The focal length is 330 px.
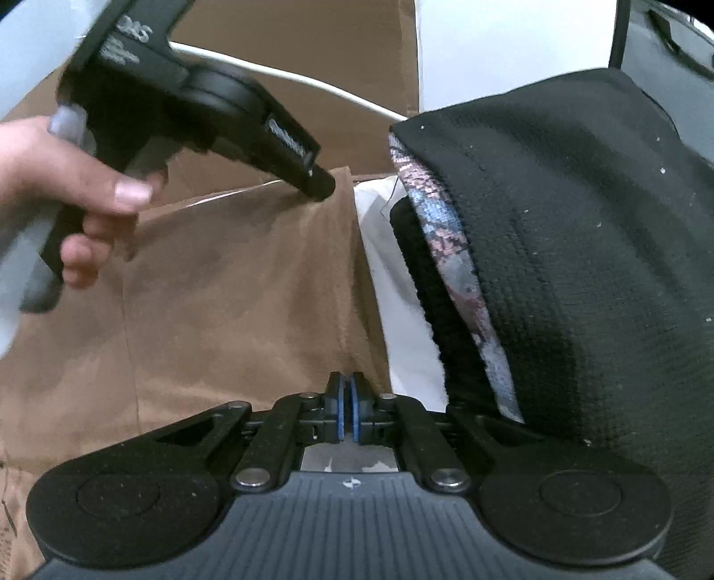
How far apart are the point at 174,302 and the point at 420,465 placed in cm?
19.3

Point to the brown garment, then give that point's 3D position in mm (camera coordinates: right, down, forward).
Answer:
[232,303], at (-72, 2, 190)

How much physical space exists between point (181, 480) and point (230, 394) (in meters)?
0.111

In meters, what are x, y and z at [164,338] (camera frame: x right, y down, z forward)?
(-0.117, 0.024, 0.182)

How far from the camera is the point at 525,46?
0.183m

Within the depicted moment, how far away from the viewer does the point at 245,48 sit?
0.187 meters

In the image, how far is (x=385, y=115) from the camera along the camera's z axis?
0.757ft

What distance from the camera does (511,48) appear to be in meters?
0.186

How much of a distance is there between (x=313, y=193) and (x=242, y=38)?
0.139m

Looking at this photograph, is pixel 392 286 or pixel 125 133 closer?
pixel 125 133

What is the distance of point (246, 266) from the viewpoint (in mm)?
205

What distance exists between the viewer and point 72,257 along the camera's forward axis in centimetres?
10.1

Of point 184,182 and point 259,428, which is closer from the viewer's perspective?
point 259,428

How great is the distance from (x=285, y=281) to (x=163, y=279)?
100 millimetres

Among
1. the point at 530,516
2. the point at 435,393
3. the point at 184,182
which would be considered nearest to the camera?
the point at 530,516

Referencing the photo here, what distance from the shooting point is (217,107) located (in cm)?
9.9

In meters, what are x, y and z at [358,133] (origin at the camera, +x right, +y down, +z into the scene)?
(0.003, -0.137, 0.254)

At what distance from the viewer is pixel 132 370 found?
171 mm
